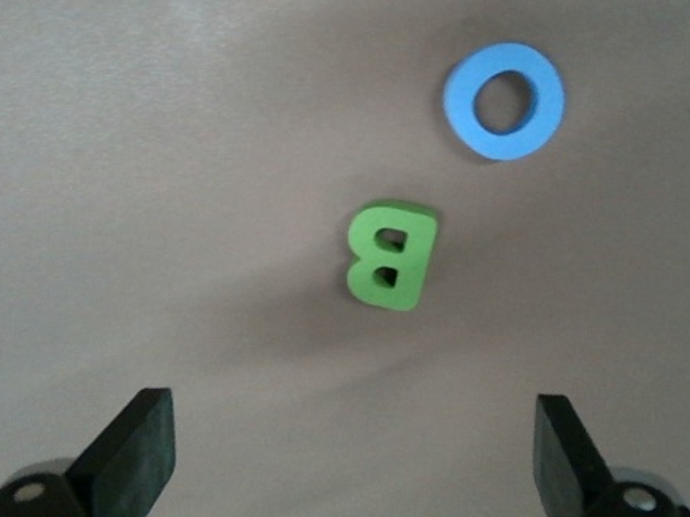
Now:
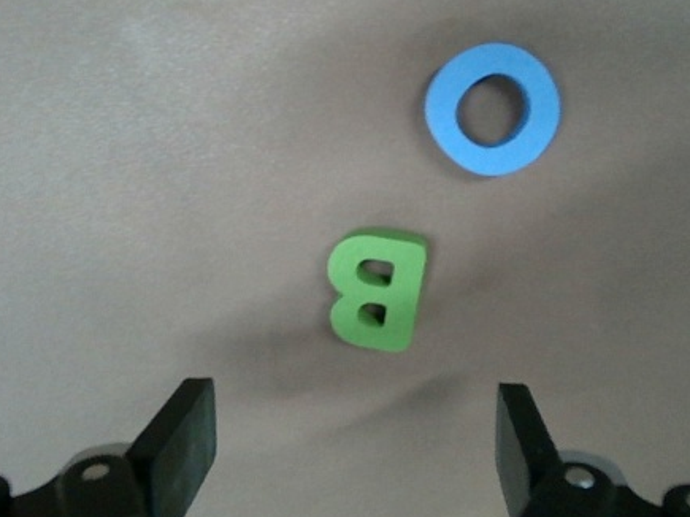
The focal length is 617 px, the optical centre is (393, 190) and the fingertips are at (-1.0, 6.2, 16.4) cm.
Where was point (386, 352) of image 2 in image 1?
[394, 310]
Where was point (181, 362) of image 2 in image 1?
[191, 326]
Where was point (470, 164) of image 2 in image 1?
[482, 149]
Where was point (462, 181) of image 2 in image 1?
[472, 162]
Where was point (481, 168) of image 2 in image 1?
[491, 153]
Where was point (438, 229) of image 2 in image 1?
[449, 203]
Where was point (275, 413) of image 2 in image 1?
[287, 367]
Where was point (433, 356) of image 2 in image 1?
[438, 314]
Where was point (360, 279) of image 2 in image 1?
[376, 246]
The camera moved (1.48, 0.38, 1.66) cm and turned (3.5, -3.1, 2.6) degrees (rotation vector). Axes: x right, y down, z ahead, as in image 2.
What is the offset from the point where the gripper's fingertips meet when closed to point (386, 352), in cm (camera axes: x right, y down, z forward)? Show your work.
Same point in image 1: (394, 310)
Lens distortion: small
With the camera's turn undone = (394, 310) rotated by (-3.5, 3.1, -2.6) degrees = (434, 349)
Disparity in x = 434 − 386 = 48 px
Pixels from centre = 434 − 393 = 41 px
Depth = (focal length × move right − pixels from centre × move ahead) ÷ disparity = (617 × 1.48 − 41 × 1.66) ÷ 48 = (913.16 − 68.06) ÷ 48 = 845.1 ÷ 48 = 17.6 cm
Right of the camera = (x − centre x) × depth ÷ focal length = (386 − 393) × 17.6 ÷ 617 = -0.2 cm
Down from the camera = (y − centre y) × depth ÷ focal length = (352 − 190) × 17.6 ÷ 617 = 4.6 cm
From the fingertips = (right, down, depth) − fingertips = (-0.2, 4.6, 17.6) − (-1.0, 6.2, 16.4) = (0.8, -1.6, 1.2) cm
Would closing now pinch that exact spot? maybe
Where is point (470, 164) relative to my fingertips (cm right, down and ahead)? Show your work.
Same point in image 1: (482, 149)
Lens distortion: small
With the camera's turn undone = (482, 149) rotated by (-3.5, 3.1, -2.6) degrees = (515, 182)
Disparity in x = 515 − 470 = 45 px
Pixels from centre = 515 − 393 = 122 px
Depth = (focal length × move right − pixels from centre × move ahead) ÷ disparity = (617 × 1.48 − 122 × 1.66) ÷ 45 = (913.16 − 202.52) ÷ 45 = 710.64 ÷ 45 = 15.8 cm
Right of the camera = (x − centre x) × depth ÷ focal length = (470 − 393) × 15.8 ÷ 617 = 2.0 cm
Down from the camera = (y − centre y) × depth ÷ focal length = (164 − 190) × 15.8 ÷ 617 = -0.7 cm
From the fingertips = (right, down, depth) − fingertips = (2.0, -0.7, 15.8) − (-1.0, 6.2, 16.4) = (3.0, -6.9, -0.6) cm
Would closing now pinch that exact spot? no
